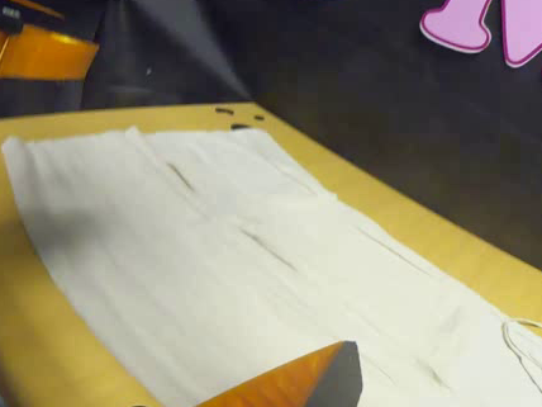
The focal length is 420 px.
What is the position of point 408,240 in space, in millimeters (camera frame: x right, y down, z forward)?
(213, 67, 608)

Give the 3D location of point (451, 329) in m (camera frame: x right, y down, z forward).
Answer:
(0.198, 0.173, 0.423)

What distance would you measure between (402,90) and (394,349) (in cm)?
45.7

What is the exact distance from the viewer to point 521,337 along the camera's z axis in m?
0.412

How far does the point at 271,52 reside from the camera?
784 mm

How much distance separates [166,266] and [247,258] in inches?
4.00

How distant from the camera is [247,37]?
2.633 feet

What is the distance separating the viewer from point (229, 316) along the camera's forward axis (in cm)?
39.3

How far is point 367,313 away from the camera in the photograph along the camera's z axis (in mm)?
430

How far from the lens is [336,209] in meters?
0.639

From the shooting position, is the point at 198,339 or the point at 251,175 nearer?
the point at 198,339

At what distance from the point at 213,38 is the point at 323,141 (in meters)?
0.378

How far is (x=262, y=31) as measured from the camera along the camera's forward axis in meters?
0.769

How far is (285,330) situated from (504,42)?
19.54 inches

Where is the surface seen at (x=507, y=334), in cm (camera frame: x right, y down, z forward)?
(27.5, 19.5, 42.0)

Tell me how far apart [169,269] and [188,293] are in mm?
42

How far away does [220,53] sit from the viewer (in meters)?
0.869

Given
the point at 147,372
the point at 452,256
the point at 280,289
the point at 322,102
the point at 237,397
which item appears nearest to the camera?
the point at 237,397

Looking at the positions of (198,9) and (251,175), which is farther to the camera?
(198,9)

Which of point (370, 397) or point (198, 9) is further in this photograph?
point (198, 9)

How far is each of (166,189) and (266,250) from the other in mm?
185

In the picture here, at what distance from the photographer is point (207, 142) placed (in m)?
0.740

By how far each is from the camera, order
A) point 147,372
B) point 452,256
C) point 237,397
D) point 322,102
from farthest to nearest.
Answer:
1. point 322,102
2. point 452,256
3. point 147,372
4. point 237,397
